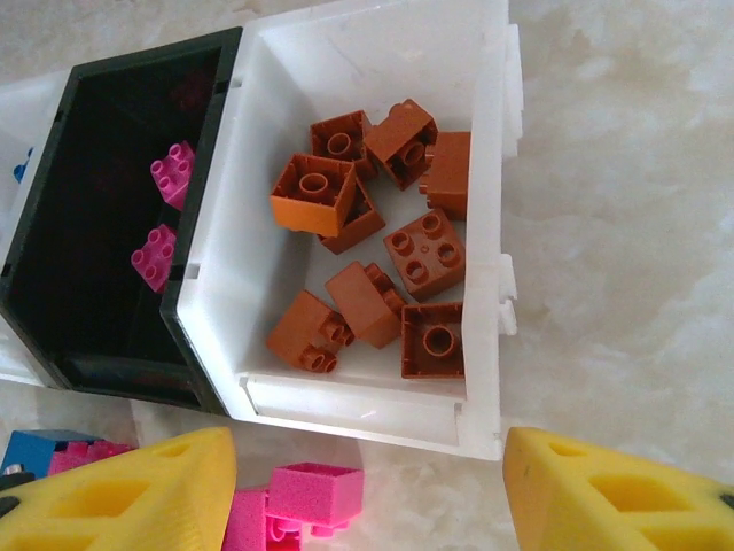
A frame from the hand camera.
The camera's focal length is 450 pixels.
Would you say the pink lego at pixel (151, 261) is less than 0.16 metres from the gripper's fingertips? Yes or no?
no
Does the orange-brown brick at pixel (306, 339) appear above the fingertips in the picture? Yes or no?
Yes.
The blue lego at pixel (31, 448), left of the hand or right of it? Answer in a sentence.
With the gripper as reference, the blue lego at pixel (31, 448) sits to the left.
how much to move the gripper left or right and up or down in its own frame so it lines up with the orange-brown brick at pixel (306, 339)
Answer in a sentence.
In gripper coordinates, pointing the fingers straight at the orange-brown brick at pixel (306, 339) calls for a shift of 0.027 metres left and 0.039 metres down.
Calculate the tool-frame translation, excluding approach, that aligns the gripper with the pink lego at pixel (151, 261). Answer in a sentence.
In the end effector's frame, pointing the fingers straight at the pink lego at pixel (151, 261) calls for a shift of 0.128 metres left and 0.034 metres down.
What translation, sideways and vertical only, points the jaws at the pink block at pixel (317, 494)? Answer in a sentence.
In the wrist camera view, aligning the jaws with the pink block at pixel (317, 494) takes a move of 0.021 metres left and 0.087 metres down.
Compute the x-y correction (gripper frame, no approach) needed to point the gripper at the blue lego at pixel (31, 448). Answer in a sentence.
Aligning the claw with the blue lego at pixel (31, 448) in the gripper's frame takes 0.187 metres left and 0.120 metres down.
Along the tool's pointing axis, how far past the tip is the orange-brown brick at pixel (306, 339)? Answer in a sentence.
Projected onto the approach axis, the distance from the fingertips to the orange-brown brick at pixel (306, 339) comes to 0.102 metres.
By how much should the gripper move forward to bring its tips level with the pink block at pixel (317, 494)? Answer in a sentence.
In the gripper's forward direction, the gap from the tips to the pink block at pixel (317, 494) measures 0.060 metres.
